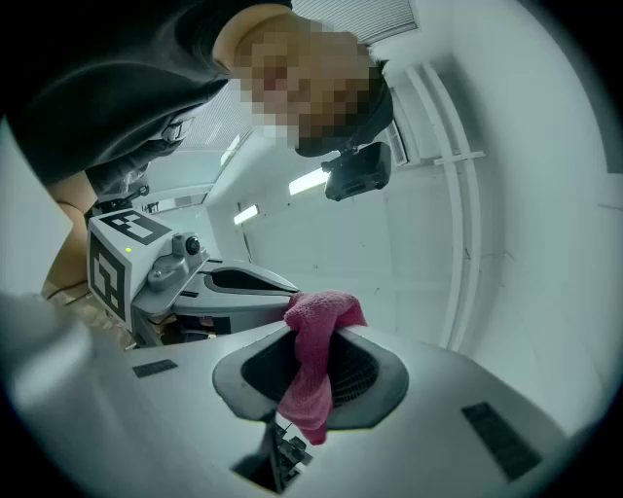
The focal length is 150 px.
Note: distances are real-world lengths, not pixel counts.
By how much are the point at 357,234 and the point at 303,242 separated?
1.185 m

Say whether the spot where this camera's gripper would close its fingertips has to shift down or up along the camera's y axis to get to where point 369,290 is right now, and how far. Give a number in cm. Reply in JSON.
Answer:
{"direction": "down", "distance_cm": 63.5}

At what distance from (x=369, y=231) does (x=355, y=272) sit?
0.747m

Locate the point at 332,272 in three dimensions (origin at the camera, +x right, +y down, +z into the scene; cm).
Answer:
(37.5, 44.5, 271.9)

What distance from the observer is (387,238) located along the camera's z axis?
1.936m

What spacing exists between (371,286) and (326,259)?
0.933 m

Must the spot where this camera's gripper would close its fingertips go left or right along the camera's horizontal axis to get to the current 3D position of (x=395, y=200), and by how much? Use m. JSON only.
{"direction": "right", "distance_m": 1.104}

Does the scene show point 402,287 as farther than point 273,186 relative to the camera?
No

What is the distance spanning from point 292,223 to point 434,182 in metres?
2.552

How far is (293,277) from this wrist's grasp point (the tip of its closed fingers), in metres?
3.480

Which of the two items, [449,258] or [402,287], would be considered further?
[402,287]

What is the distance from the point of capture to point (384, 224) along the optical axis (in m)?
1.926

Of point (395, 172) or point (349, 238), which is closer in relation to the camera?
point (395, 172)

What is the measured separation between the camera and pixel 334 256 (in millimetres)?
2599

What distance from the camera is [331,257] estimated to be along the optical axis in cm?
264.9

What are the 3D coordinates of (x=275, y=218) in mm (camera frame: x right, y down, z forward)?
(-855, -724, 3377)

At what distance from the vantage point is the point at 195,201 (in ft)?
10.178

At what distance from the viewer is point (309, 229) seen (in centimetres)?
282.7

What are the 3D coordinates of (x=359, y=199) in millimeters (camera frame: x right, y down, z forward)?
(705, -734, 2081)

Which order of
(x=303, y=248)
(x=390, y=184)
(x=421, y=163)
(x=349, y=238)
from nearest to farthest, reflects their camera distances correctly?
1. (x=421, y=163)
2. (x=390, y=184)
3. (x=349, y=238)
4. (x=303, y=248)

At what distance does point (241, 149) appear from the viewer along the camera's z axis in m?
1.676

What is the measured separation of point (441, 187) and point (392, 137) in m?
0.829

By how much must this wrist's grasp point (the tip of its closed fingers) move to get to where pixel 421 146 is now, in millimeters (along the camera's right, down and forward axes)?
(1036, -1019, 921)

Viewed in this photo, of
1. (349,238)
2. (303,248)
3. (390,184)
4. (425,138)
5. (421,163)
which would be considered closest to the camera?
(425,138)

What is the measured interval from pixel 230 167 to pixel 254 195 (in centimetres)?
165.5

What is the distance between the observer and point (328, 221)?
2.511 meters

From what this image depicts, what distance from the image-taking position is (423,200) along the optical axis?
1.513m
